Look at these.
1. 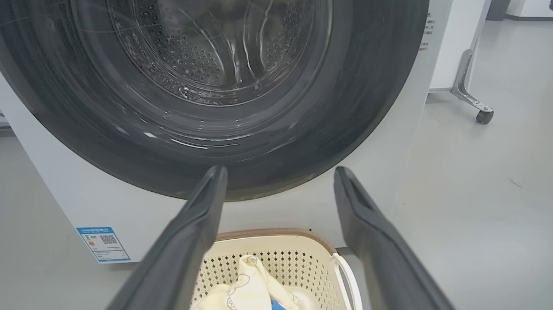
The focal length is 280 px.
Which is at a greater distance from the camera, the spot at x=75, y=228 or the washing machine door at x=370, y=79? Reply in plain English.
The spot at x=75, y=228 is farther.

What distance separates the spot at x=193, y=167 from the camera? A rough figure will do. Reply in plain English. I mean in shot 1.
Estimated at 389 mm.

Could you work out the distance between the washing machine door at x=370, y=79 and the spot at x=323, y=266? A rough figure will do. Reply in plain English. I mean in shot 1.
Around 302 mm.

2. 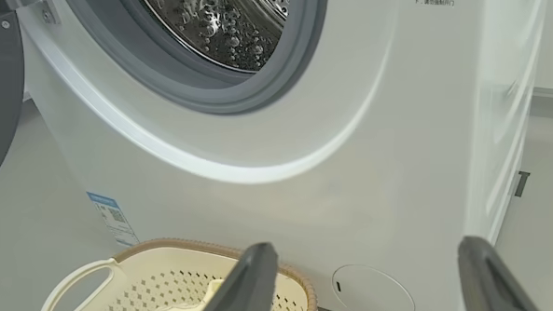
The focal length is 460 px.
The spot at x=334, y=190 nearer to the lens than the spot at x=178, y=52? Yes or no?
yes

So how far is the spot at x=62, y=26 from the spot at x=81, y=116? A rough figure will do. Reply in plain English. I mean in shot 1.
Estimated: 106 mm.

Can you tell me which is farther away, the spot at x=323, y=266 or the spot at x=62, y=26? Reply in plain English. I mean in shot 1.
I think the spot at x=323, y=266.

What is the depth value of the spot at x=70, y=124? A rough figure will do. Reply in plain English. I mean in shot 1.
I'd say 341 mm.

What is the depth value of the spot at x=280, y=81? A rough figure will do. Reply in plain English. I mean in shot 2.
The depth is 444 mm.

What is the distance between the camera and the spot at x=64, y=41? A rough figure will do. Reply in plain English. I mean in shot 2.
590 mm from the camera.

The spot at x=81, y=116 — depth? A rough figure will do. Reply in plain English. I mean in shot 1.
It's 342 mm away.

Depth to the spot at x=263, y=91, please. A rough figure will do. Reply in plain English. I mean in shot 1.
It's roughly 397 mm from the lens.

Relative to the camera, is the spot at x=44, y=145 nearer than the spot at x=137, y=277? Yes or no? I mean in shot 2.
no

